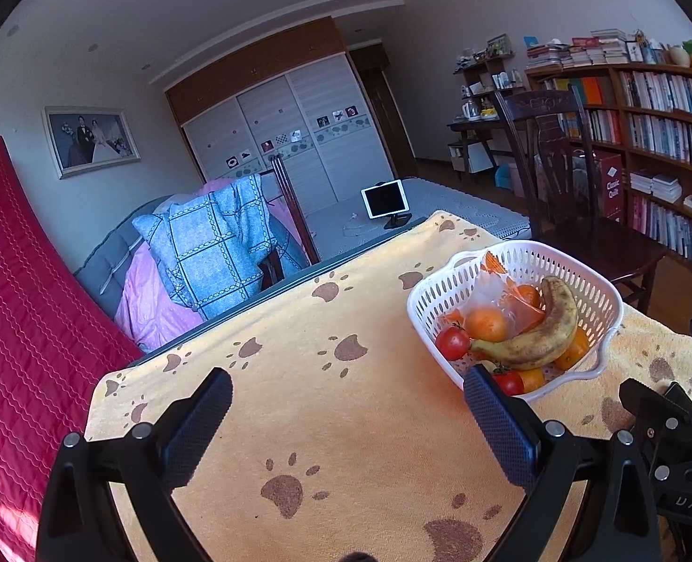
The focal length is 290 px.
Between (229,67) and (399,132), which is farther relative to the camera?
(399,132)

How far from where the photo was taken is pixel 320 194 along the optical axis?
3.671m

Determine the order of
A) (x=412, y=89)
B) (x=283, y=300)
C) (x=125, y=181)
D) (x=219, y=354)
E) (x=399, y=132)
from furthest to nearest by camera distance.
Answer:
(x=399, y=132), (x=412, y=89), (x=125, y=181), (x=283, y=300), (x=219, y=354)

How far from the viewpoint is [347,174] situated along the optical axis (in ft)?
11.845

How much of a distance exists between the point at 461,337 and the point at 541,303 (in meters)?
0.100

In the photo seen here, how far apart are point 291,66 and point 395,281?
3.770m

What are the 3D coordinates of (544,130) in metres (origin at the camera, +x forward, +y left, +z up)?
(0.752, -0.707, 0.545)

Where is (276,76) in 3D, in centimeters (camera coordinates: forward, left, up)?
(293.8, 88.3, 260.2)

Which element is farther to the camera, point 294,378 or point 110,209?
point 110,209

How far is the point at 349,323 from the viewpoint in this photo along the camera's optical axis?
0.375 m

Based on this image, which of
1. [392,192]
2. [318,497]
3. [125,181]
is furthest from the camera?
[125,181]

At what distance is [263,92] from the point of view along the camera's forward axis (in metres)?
3.030

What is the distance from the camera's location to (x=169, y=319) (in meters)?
1.023

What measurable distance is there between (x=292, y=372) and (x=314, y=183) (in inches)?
140.67

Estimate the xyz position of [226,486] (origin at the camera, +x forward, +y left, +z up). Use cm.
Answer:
(21.5, 11.9, -20.3)

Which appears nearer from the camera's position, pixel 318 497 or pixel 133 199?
pixel 318 497

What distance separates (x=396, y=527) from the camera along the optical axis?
0.489 feet

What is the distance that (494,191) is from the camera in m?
2.535

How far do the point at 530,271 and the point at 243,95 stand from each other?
3.930 meters

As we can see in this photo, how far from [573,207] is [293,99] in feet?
11.238

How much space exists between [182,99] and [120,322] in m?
3.336

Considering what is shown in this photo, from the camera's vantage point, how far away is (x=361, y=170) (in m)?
3.616

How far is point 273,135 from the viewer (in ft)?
10.816
